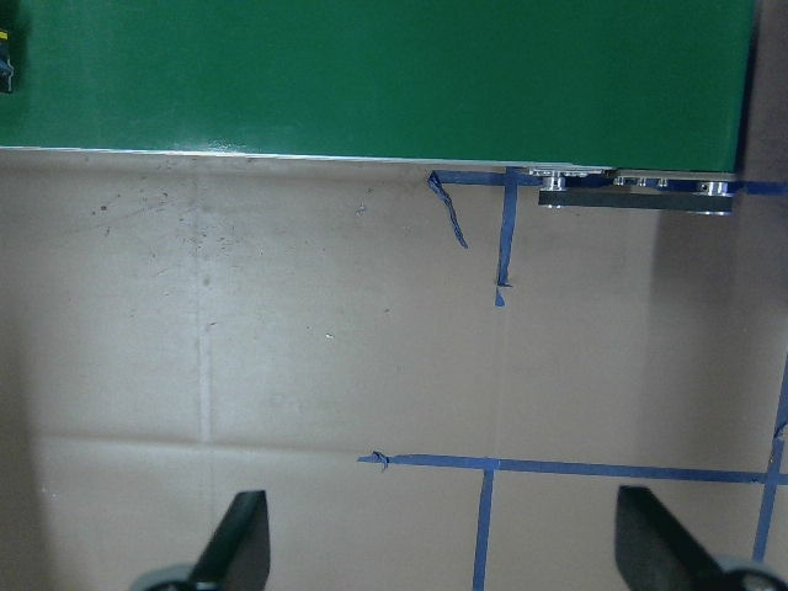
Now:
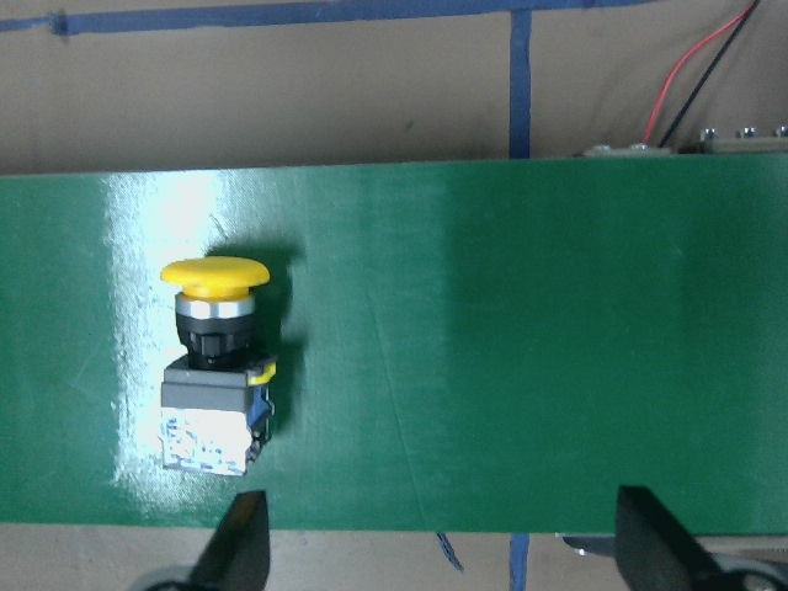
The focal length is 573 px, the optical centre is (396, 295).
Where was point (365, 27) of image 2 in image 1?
out of view
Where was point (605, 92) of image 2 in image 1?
out of view
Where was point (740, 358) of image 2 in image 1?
[654, 59]
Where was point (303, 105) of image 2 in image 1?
out of view
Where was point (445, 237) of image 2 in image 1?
out of view
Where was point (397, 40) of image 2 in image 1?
out of view
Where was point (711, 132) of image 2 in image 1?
out of view
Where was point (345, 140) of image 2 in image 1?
out of view
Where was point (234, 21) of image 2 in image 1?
out of view
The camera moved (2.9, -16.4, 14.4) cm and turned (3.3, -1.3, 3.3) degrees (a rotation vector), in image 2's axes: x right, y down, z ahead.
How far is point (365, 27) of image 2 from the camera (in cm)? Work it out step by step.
In image 1: out of view, so can't triangulate
Estimated depth ≈ 28.7 cm
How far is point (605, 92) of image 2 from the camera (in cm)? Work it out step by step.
In image 1: out of view, so can't triangulate
Estimated depth ≈ 28.3 cm
